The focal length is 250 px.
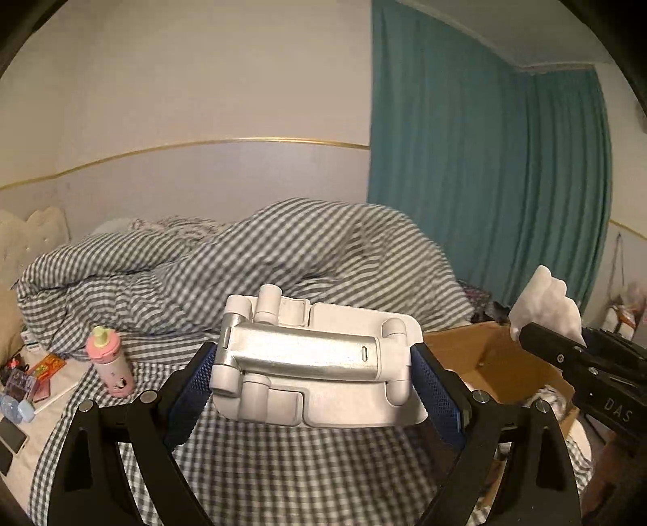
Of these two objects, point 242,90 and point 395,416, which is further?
point 242,90

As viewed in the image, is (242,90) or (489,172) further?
(489,172)

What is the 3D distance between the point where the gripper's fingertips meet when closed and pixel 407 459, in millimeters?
358

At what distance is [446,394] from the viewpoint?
0.072 m

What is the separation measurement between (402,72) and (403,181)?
0.759 m

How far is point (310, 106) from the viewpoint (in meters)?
1.108

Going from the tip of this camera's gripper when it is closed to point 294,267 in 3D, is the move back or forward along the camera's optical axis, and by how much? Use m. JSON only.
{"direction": "forward", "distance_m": 0.363}

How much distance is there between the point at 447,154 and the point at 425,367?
179.4cm

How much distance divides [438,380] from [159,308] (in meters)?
0.526

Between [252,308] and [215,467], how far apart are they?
1.192ft

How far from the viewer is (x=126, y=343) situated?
1.493ft

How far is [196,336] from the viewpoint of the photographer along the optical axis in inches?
20.63

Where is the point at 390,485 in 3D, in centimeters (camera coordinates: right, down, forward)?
(11.9, 32.7, 27.5)

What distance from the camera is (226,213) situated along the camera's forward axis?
1.261 m

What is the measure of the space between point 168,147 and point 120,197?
0.413 metres

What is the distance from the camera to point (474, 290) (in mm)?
1810

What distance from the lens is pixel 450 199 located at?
1.545m

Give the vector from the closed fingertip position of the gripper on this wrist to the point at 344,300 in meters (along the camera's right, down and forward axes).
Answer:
(0.064, 0.014, 0.389)

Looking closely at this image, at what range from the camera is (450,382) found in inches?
3.04

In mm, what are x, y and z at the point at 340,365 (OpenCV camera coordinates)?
(11, 37, 100)

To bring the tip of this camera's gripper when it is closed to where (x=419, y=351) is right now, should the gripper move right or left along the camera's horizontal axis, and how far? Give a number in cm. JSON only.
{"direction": "right", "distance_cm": 4.8}

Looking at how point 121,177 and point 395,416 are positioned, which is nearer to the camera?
point 395,416

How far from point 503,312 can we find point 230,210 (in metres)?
2.452

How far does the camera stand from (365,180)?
132.5 cm

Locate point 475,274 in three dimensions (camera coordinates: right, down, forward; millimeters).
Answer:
(1433, -23, 1886)

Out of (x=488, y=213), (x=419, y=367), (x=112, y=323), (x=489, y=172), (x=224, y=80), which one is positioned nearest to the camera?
(x=419, y=367)

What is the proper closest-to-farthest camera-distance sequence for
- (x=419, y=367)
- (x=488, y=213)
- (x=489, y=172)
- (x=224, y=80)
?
(x=419, y=367) → (x=224, y=80) → (x=489, y=172) → (x=488, y=213)
